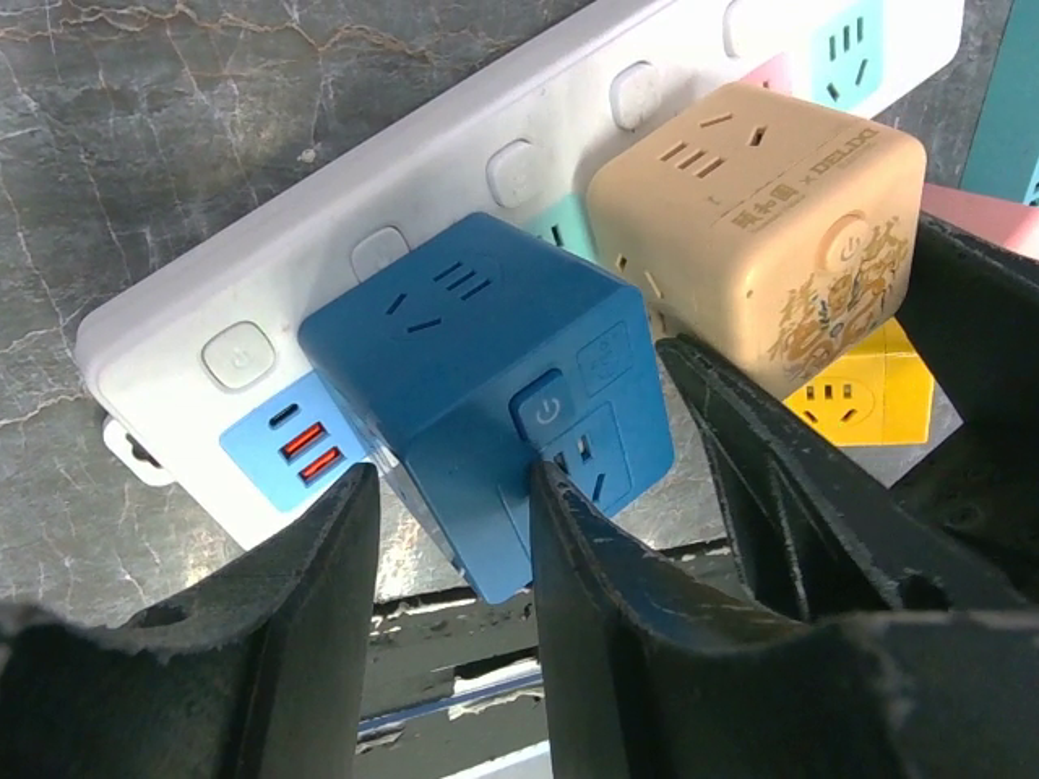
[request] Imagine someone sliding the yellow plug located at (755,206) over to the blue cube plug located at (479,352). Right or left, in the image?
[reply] left
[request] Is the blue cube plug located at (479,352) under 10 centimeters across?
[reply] yes
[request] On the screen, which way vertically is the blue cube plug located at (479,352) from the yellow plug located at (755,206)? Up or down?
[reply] down
